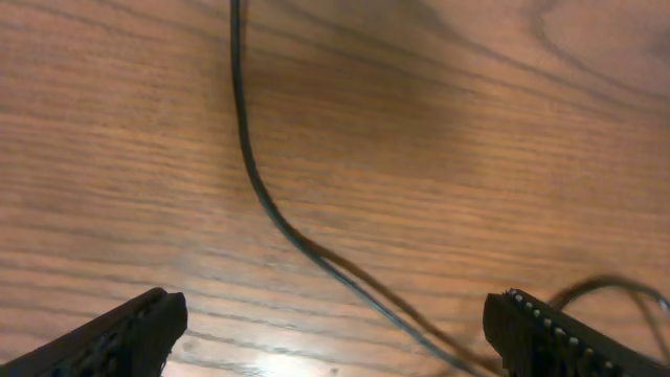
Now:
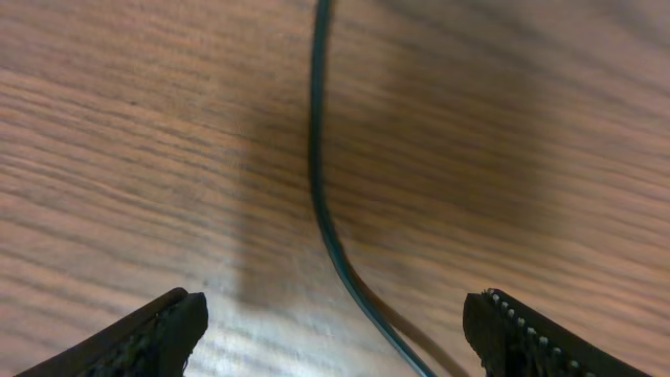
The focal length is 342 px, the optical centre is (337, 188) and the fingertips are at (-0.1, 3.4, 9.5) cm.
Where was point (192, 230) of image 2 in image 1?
[166, 212]
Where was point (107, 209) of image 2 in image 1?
[97, 206]
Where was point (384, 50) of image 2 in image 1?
[288, 46]
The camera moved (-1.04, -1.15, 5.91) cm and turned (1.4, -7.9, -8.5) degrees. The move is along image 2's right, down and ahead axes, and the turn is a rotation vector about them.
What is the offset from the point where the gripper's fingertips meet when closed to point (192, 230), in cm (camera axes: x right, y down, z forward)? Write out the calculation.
Match in image 1: (166, 212)
Lens distortion: small
Without the rotation = (166, 212) rotated by (-1.4, 7.9, 8.5) degrees = (219, 198)
Parallax in y = 198 − 230 = -32 px
Pixels from centre = 198 − 188 = 10 px
Depth = (focal length × move down − pixels from centre × move ahead) ÷ parallax = (342 × (-1.15) − 10 × 5.91) ÷ (-32) = (-393.3 − 59.1) ÷ (-32) = -452.4 ÷ (-32) = 14.1 cm
Right of the camera = (x − centre x) × depth ÷ focal length = (192 − 337) × 14.1 ÷ 342 = -6.0 cm
Down from the camera = (y − centre y) × depth ÷ focal length = (230 − 188) × 14.1 ÷ 342 = 1.7 cm
Offset = (right, down, depth) − fingertips = (-6.0, 1.7, 14.1) − (-0.1, 3.4, 9.5) = (-5.9, -1.7, 4.6) cm
Would closing now pinch that exact spot? no
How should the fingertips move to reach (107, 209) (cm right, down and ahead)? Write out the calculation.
Match in image 1: (97, 206)
Lens distortion: small
Without the rotation = (97, 206) rotated by (-1.4, 7.9, 8.5) degrees = (161, 183)
Parallax in x = 161 − 107 = 54 px
Pixels from centre = 161 − 337 = -176 px
Depth = (focal length × move right − pixels from centre × move ahead) ÷ parallax = (342 × (-1.04) − (-176) × 5.91) ÷ 54 = (-355.68 − (-1040.16)) ÷ 54 = 684.48 ÷ 54 = 12.7 cm
Right of the camera ≈ -8.7 cm
Down from the camera ≈ 0.8 cm
Offset = (right, down, depth) − fingertips = (-8.7, 0.8, 12.7) − (-0.1, 3.4, 9.5) = (-8.6, -2.6, 3.2) cm
Would closing now pinch that exact spot? no
